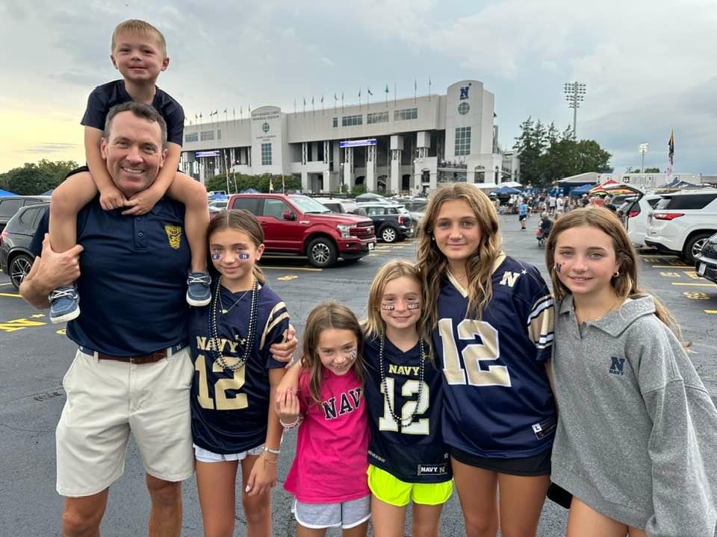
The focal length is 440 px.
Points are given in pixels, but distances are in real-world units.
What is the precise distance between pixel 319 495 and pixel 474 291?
43.9 inches

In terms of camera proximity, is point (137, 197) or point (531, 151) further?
point (531, 151)

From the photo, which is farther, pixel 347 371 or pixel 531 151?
pixel 531 151

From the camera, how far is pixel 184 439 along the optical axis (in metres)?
1.99

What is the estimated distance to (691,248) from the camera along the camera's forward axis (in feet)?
36.2

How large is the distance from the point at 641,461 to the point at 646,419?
16cm

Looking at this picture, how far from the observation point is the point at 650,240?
11680 mm

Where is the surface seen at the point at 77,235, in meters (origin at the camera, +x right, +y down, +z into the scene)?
(-1.15, -0.14, 1.82)

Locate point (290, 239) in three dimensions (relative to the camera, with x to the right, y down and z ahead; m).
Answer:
(-1.77, -0.74, 11.47)

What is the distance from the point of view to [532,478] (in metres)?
1.81

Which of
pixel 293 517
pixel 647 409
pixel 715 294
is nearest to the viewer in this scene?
pixel 647 409

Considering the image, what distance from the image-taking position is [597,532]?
5.42 ft

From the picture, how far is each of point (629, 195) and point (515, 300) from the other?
27.8 m

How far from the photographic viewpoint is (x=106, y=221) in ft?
6.00

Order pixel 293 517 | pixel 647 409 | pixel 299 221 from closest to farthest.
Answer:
pixel 647 409 < pixel 293 517 < pixel 299 221

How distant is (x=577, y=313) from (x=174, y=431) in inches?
70.0

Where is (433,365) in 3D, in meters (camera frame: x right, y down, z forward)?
(0.33, 0.42, 1.94)

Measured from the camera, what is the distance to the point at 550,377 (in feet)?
6.03

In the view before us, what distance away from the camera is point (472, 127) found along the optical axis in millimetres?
66625

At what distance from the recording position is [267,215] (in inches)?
463

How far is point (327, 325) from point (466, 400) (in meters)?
0.67

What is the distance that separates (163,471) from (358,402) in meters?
0.92

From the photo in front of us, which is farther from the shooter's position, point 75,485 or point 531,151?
point 531,151
